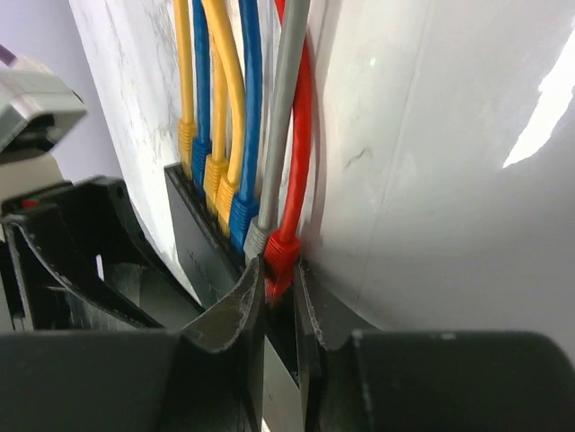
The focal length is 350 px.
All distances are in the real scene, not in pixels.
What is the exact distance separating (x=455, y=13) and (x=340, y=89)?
36 millimetres

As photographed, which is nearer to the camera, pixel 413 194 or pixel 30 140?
pixel 413 194

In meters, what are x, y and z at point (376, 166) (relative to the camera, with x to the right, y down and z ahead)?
(0.025, -0.014, 0.096)

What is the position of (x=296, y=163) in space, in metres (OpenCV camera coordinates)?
(0.003, -0.018, 0.115)

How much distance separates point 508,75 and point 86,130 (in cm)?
71.7

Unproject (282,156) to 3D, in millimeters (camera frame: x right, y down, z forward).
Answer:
(-1, -20, 116)

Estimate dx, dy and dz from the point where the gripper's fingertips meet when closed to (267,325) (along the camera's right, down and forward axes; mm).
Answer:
(-6, 25, 0)

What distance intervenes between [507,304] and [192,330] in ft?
0.228

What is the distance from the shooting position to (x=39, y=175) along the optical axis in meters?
0.195

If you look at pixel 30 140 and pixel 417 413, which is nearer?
pixel 417 413

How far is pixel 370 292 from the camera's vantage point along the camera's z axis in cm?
11.9

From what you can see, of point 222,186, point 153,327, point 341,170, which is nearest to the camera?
point 341,170

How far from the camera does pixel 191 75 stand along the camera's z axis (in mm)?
169

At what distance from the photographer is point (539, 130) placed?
6.0 centimetres

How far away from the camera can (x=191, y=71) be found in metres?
0.168

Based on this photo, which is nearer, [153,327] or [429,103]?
[429,103]

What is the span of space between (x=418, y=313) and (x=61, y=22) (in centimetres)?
66.0

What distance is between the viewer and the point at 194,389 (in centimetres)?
4.2

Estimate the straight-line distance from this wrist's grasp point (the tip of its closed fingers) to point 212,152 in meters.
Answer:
0.062

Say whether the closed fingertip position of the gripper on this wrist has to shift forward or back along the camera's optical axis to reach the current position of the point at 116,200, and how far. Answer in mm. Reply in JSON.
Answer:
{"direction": "forward", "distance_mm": 69}

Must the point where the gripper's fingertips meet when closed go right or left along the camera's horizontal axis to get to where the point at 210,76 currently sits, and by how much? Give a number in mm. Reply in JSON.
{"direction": "left", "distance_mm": 32}

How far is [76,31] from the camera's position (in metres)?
0.547

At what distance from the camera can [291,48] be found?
93mm

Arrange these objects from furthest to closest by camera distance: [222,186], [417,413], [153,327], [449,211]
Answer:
1. [153,327]
2. [222,186]
3. [449,211]
4. [417,413]

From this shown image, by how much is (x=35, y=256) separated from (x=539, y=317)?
7.81 inches

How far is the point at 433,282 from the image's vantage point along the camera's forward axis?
9.3 cm

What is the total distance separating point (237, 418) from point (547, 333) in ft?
0.214
